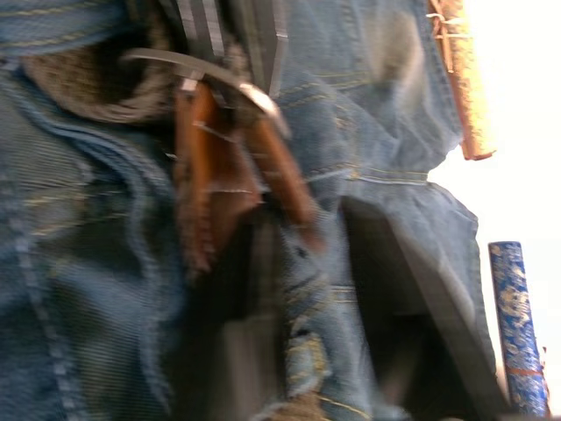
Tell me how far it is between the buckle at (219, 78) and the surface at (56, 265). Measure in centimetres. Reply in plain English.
The Euclidean distance from the buckle at (219, 78) to the surface at (56, 265) measures 6.4 centimetres.
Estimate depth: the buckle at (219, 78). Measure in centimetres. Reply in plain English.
The range from the camera to the buckle at (219, 78) is 8.8 centimetres.
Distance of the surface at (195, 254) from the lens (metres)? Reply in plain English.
Measured from the camera, the surface at (195, 254) is 0.090 metres away.
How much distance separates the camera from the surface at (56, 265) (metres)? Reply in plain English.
Along the camera's viewing axis, the surface at (56, 265) is 0.088 metres out.
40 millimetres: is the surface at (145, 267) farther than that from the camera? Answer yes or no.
yes
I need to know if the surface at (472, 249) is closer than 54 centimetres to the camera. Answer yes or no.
yes
